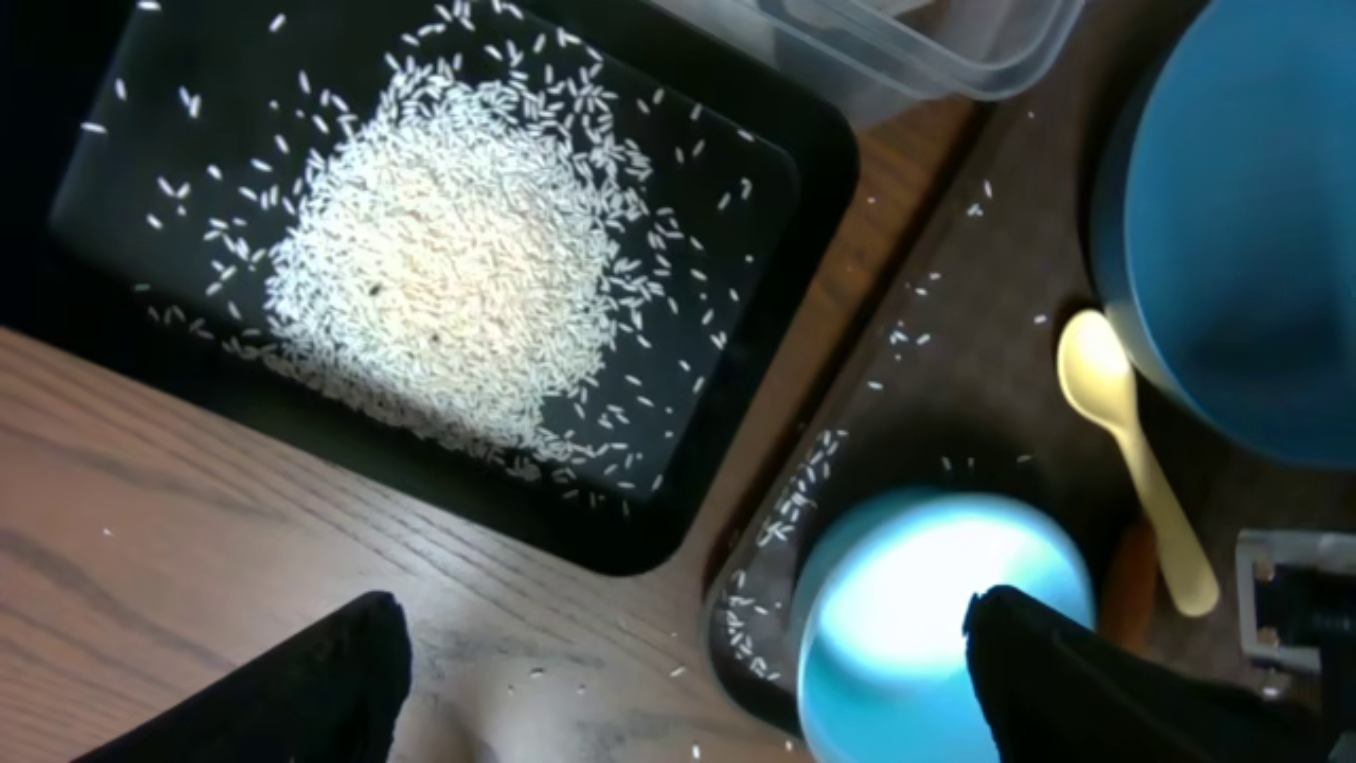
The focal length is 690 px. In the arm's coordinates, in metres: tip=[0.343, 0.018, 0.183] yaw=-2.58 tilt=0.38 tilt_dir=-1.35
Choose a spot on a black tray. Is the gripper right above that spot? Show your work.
Black tray: pixel (73, 304)
Going straight down, the gripper lands at: (618, 418)
Offset right in the image ≈ -0.198 m
Offset up in the image ≈ 0.043 m
Image right, in the arm's axes = (cos(yaw), sin(yaw)) = (cos(-2.58), sin(-2.58)) = (-0.846, -0.533)
Image up, in the arm's axes = (-sin(yaw), cos(yaw)) = (0.533, -0.846)
Move = offset right × image right + offset up × image up = -0.198 × (-0.846, -0.533) + 0.043 × (0.533, -0.846) = (0.190, 0.069) m
Target = tip + move = (0.343, 0.018) + (0.190, 0.069) = (0.533, 0.087) m
Distance to move = √(0.190² + 0.069²) = 0.202 m
Lined up (within 0.02 m)? 0.202 ≥ 0.02, so no
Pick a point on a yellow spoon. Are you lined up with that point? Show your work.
Yellow spoon: pixel (1094, 363)
Going straight down, the gripper lands at: (618, 418)
Offset right in the image ≈ 0.202 m
Offset up in the image ≈ 0.024 m
Image right, in the arm's axes = (cos(yaw), sin(yaw)) = (cos(-2.58), sin(-2.58)) = (-0.846, -0.533)
Image up, in the arm's axes = (-sin(yaw), cos(yaw)) = (0.533, -0.846)
Move = offset right × image right + offset up × image up = 0.202 × (-0.846, -0.533) + 0.024 × (0.533, -0.846) = (-0.158, -0.128) m
Target = tip + move = (0.343, 0.018) + (-0.158, -0.128) = (0.185, -0.110) m
Distance to move = √((-0.158)² + (-0.128)²) = 0.203 m
Lined up (within 0.02 m)? 0.203 ≥ 0.02, so no
